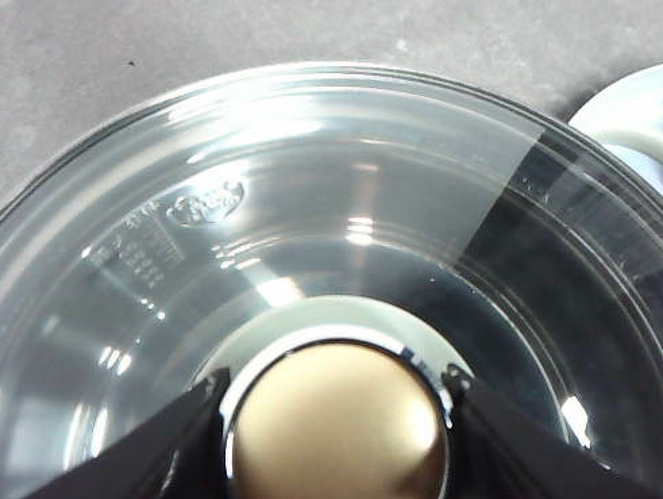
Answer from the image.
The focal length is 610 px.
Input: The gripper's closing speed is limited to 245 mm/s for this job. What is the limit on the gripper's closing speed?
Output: The closing speed is limited to 245 mm/s.
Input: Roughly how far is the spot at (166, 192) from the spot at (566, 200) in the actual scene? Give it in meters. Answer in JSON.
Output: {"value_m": 0.114}
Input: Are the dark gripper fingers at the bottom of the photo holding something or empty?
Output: They appear to be holding the round knob between them.
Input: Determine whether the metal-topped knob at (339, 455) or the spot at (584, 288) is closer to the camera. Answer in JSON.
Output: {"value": "metal-topped knob at (339, 455)"}
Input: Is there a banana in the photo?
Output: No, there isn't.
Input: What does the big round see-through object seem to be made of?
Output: It seems to be made of clear glass.
